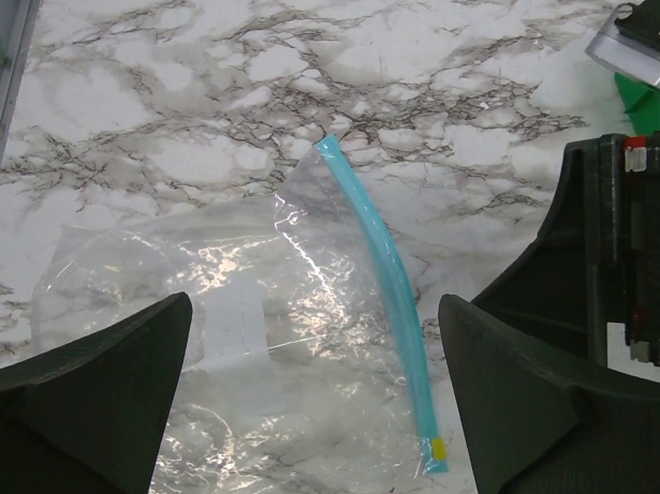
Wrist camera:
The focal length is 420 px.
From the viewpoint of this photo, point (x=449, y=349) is fourteen centimetres away.
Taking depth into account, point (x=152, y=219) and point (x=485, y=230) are twenty-nine centimetres apart.
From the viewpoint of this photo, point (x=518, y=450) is nine centimetres away.
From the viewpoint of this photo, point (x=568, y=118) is thirty-seven centimetres away.
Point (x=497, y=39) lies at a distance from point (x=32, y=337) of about fifty centimetres.
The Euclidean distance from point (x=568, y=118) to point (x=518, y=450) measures thirty-seven centimetres.
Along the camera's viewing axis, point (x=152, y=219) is thirty-eight centimetres out.
